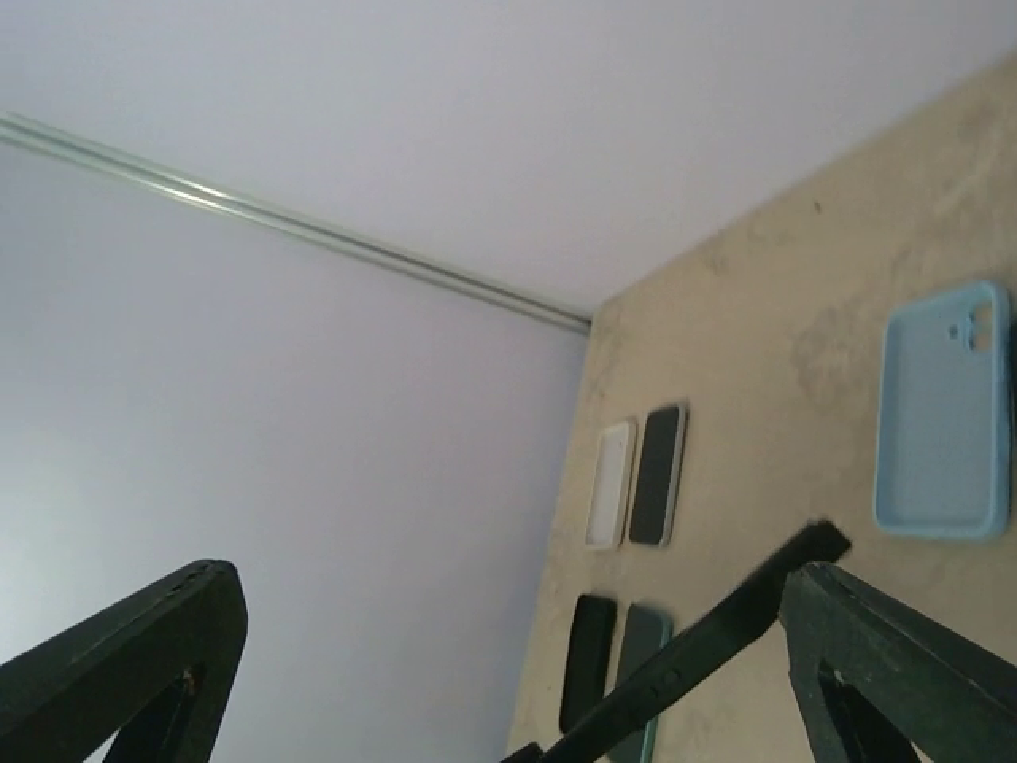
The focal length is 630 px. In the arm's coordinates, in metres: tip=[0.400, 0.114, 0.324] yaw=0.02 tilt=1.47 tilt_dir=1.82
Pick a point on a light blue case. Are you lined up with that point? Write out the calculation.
Light blue case: pixel (944, 388)
Where the gripper would land if lowered straight down: right of the image
Gap right in the image ≈ -0.043 m
Gap up in the image ≈ 0.233 m
Image right, in the arm's axes = (cos(yaw), sin(yaw)) = (cos(0.02), sin(0.02)) = (1.000, 0.020)
Image up, in the arm's axes = (-sin(yaw), cos(yaw)) = (-0.020, 1.000)
Move = gap right × image right + gap up × image up = -0.043 × (1.000, 0.020) + 0.233 × (-0.020, 1.000) = (-0.048, 0.232) m
New position = tip + move = (0.400, 0.114) + (-0.048, 0.232) = (0.352, 0.346) m
Length of the move = √((-0.048)² + 0.232²) = 0.237 m
Lined up (within 0.02 m)? 0.237 ≥ 0.02, so no
